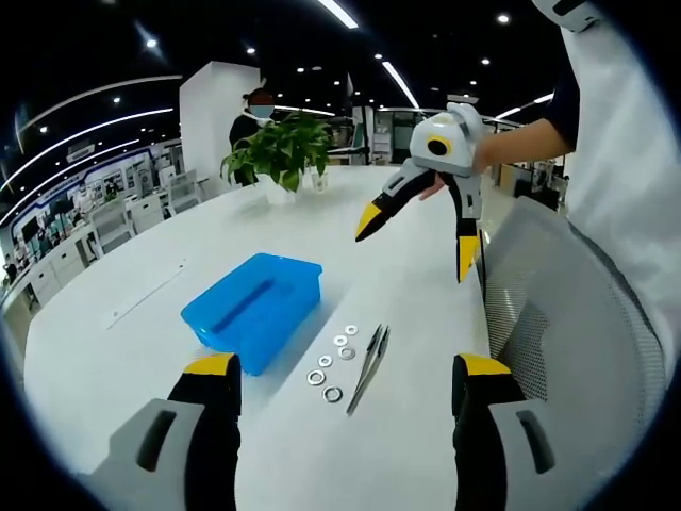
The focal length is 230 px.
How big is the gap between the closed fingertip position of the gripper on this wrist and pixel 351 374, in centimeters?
11.3

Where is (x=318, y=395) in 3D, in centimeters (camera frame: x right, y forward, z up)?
(-2.6, 18.8, -13.6)

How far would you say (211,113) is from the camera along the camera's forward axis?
7.325ft

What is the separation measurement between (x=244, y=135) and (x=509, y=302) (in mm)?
1621

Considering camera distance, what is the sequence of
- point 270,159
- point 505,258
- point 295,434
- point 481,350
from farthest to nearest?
point 270,159
point 505,258
point 481,350
point 295,434

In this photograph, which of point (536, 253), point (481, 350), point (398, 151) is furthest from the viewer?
point (398, 151)

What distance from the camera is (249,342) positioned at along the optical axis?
0.605ft

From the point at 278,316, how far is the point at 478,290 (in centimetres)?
29.9

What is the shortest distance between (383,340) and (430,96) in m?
6.09

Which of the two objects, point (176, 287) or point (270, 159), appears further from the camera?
point (270, 159)

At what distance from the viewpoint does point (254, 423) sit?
154mm

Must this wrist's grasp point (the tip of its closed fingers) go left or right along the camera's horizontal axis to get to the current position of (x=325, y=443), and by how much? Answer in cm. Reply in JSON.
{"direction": "left", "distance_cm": 2.1}

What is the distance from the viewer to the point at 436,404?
6.60 inches

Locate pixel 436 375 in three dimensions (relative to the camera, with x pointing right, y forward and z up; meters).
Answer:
(0.096, 0.197, -0.124)

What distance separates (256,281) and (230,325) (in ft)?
0.29

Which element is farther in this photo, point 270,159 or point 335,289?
point 270,159

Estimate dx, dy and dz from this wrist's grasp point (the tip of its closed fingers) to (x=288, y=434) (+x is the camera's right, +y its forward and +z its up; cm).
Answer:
(-5.3, 3.2, -10.0)

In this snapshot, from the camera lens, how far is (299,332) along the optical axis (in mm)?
264

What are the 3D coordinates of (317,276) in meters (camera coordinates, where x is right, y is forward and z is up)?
(-0.037, 0.298, -0.027)

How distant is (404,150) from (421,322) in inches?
225.79

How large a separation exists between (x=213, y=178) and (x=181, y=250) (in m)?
2.81

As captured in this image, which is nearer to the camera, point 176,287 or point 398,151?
point 176,287

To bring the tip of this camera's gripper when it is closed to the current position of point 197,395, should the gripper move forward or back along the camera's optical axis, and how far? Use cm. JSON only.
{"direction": "back", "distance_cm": 5.6}

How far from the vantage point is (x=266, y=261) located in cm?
33.9

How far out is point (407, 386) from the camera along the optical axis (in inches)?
7.48

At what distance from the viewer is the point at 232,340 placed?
0.24 metres

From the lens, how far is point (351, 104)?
69.29 inches
